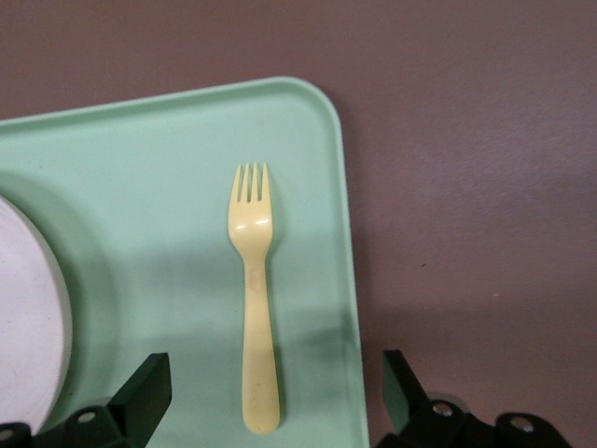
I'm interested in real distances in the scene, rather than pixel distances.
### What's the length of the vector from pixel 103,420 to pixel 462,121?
206 millimeters.

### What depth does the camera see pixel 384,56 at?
202 millimeters.

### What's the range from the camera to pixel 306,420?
210 millimeters.

